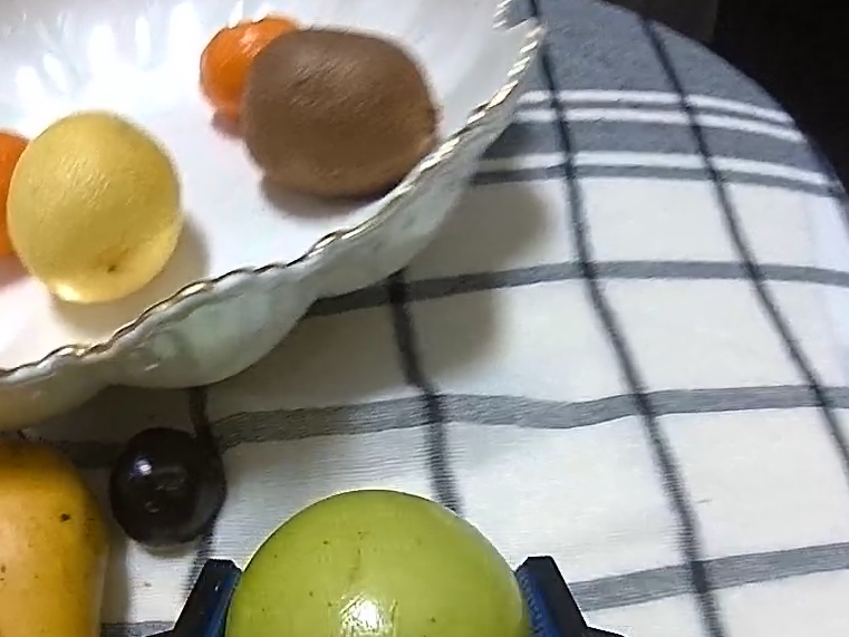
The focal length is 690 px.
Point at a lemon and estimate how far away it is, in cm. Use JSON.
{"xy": [95, 222], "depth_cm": 17.2}
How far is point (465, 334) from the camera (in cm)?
20.2
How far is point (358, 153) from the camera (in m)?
0.198
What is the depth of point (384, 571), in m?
0.090
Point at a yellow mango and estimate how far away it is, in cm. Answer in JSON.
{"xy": [6, 587], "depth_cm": 12.7}
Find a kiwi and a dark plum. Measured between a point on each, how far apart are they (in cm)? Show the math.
Kiwi: at (340, 113), depth ≈ 19.1 cm
Dark plum: at (167, 486), depth ≈ 15.6 cm
Gap in the image plane ≈ 11.2 cm
Depth gap = 19.1 - 15.6 = 3.5 cm
Straight-line distance = √(gap in the image plane² + depth gap²) = √(11.2² + 3.5²) = 11.7 cm
